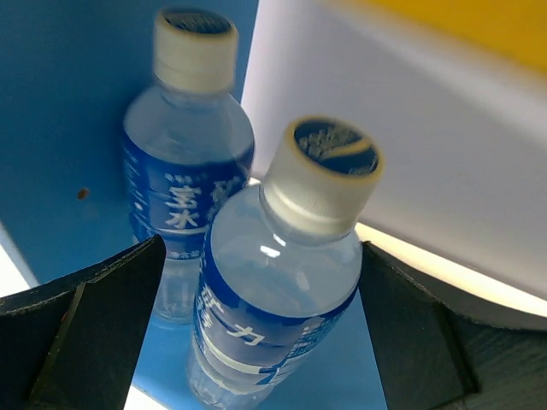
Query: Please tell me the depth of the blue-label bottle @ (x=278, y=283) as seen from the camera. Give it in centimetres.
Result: ~9.9 centimetres
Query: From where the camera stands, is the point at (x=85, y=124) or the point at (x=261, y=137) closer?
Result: the point at (x=85, y=124)
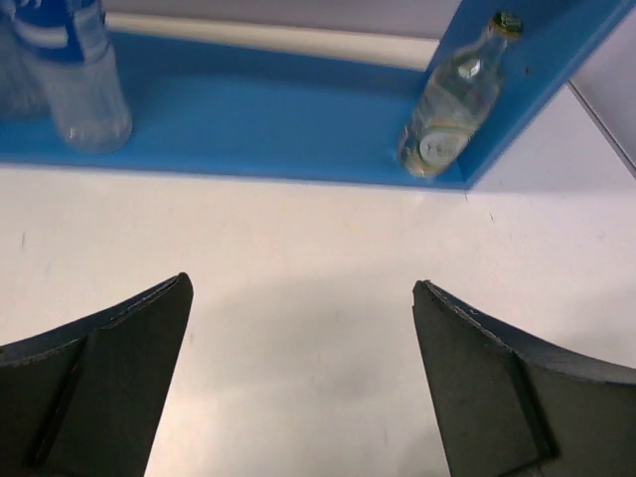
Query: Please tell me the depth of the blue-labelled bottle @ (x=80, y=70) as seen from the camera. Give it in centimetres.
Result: ~28.5 centimetres
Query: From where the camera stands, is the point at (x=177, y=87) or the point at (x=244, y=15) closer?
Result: the point at (x=177, y=87)
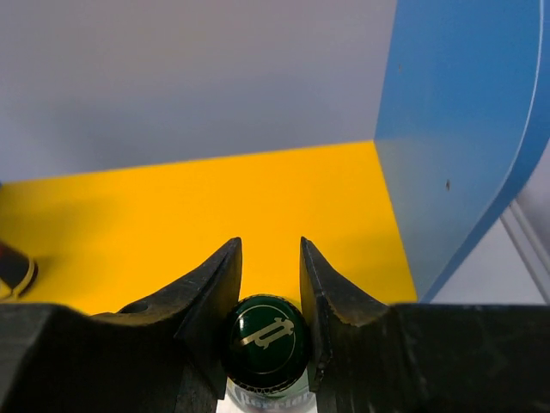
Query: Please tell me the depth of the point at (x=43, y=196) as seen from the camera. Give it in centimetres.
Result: ~41.0 centimetres
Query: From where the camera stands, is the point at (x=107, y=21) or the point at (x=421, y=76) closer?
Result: the point at (x=421, y=76)
